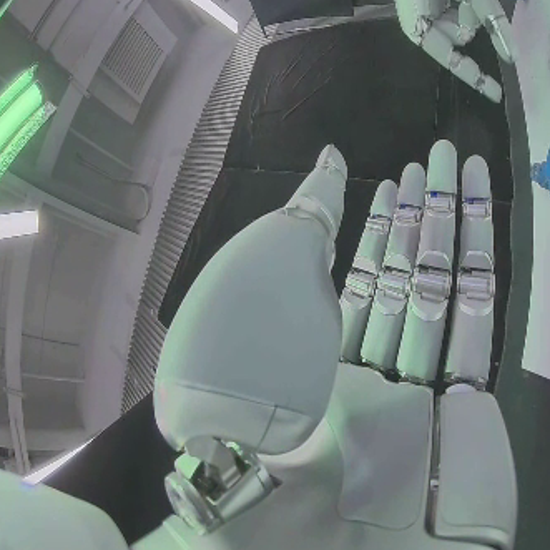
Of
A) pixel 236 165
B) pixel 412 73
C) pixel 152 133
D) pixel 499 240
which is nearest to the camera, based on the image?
pixel 499 240

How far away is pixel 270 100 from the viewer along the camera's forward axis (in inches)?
39.75

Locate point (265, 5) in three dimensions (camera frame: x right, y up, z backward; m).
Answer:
(-0.121, 1.247, -0.934)

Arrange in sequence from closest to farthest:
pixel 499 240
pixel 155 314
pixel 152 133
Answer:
pixel 499 240, pixel 155 314, pixel 152 133

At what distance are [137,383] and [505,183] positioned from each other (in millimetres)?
2096

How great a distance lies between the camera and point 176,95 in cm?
163.8

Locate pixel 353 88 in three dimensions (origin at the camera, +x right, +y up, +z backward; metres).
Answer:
(0.319, 0.638, -0.778)

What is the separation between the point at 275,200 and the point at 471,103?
0.864 meters

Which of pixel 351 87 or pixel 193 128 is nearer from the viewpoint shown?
pixel 351 87

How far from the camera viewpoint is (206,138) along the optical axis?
130.1 centimetres

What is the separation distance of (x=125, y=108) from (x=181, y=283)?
60.84 inches

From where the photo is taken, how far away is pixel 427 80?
1.995ft

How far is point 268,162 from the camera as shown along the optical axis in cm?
96.2

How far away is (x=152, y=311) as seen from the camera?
134.4cm

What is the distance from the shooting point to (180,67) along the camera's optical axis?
171.4cm

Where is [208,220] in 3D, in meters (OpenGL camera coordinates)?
(-0.342, 0.215, -1.113)

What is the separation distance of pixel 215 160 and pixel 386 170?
3.097 ft

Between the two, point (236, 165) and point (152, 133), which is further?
point (152, 133)

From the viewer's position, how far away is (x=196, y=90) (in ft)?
4.911

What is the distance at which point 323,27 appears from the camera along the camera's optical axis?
910 millimetres

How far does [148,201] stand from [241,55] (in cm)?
111.0

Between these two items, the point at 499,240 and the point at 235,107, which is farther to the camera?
the point at 235,107

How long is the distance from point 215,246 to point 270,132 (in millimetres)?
509
